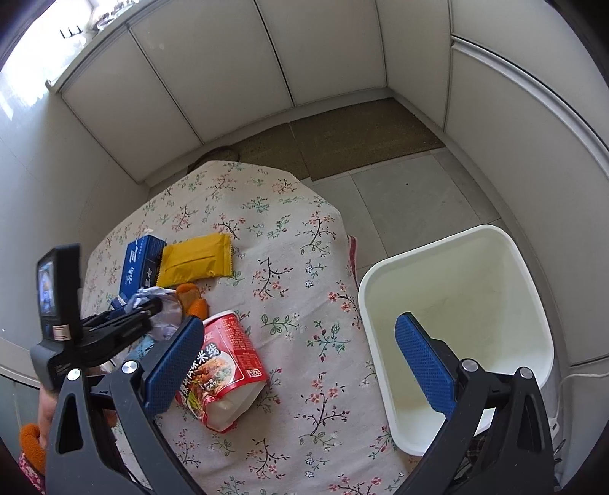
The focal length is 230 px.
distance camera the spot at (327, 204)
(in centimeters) Depth: 35.1 centimeters.
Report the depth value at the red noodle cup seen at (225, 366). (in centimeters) It's roughly 19.3 centimeters from the lens.
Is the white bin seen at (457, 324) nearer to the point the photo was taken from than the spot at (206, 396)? No
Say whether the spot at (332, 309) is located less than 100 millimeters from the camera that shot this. No
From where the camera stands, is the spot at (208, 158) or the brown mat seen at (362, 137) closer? Pretty sure it's the brown mat seen at (362, 137).
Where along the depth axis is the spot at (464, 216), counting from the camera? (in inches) 19.9 inches or so.
